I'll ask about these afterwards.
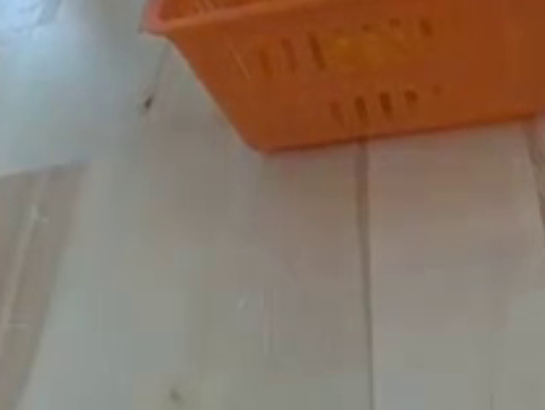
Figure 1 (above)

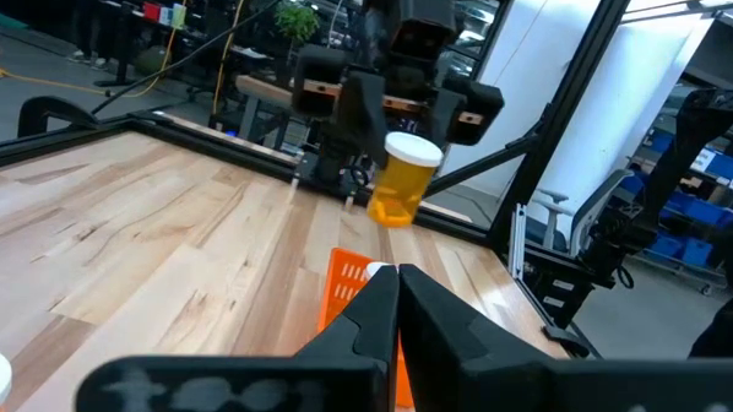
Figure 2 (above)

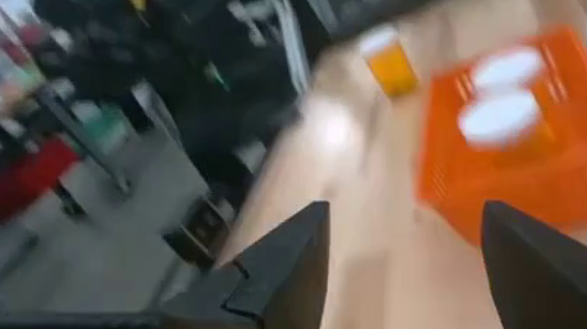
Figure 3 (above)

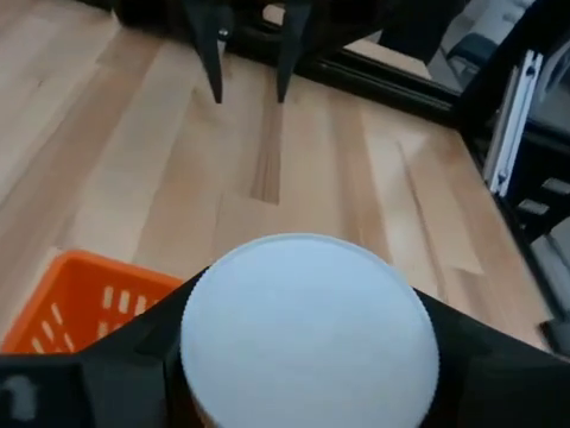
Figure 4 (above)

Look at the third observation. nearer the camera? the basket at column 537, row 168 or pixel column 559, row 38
the basket at column 537, row 168
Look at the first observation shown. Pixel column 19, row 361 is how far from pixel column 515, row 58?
6.2 inches
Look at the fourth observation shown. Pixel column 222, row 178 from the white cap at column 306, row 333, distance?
9.2 inches
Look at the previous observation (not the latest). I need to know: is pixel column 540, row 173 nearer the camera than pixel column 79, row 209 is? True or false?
true
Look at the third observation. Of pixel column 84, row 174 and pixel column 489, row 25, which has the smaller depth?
pixel column 489, row 25
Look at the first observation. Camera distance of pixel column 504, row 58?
9.1 inches
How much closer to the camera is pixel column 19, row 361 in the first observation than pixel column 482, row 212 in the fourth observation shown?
6.1 inches
